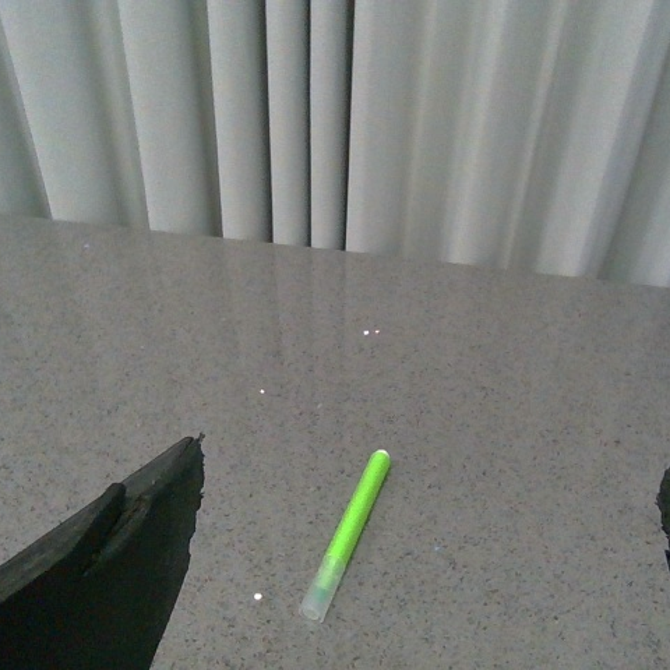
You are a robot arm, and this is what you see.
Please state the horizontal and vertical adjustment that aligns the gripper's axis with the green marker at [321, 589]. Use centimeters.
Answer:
4.2 centimetres to the left; 21.7 centimetres down.
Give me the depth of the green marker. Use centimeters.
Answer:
Approximately 32.3 centimetres.
